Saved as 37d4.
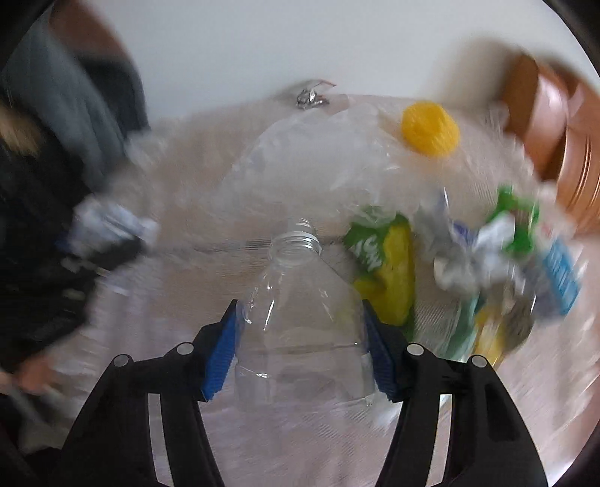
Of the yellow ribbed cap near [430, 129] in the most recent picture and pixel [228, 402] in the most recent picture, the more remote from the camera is the yellow ribbed cap near [430, 129] in the most recent picture.
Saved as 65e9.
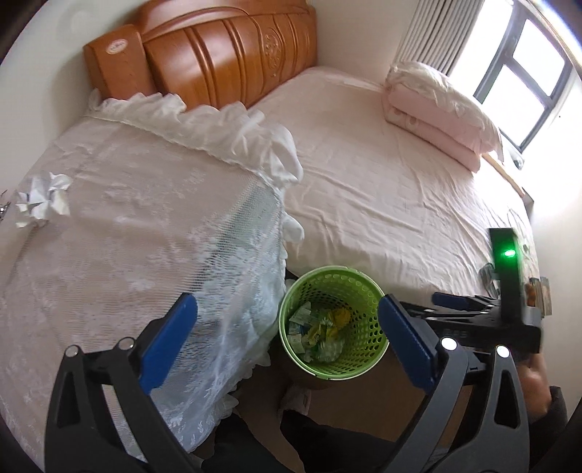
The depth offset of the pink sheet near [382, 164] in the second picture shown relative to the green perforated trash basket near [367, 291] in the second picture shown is 9.9 in.
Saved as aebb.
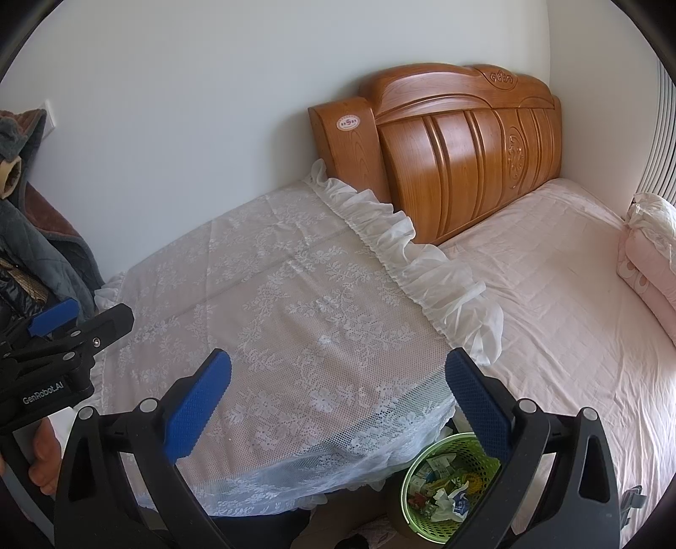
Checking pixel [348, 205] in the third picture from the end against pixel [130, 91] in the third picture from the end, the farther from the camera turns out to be pixel [130, 91] in the third picture from the end.
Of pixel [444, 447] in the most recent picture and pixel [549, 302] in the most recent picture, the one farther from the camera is pixel [549, 302] in the most recent picture.
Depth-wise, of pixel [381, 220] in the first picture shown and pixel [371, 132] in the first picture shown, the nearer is pixel [381, 220] in the first picture shown.
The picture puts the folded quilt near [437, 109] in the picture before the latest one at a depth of 29.6 in.
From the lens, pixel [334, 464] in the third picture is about 10.4 in away.
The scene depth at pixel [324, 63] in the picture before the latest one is 50.5 in.
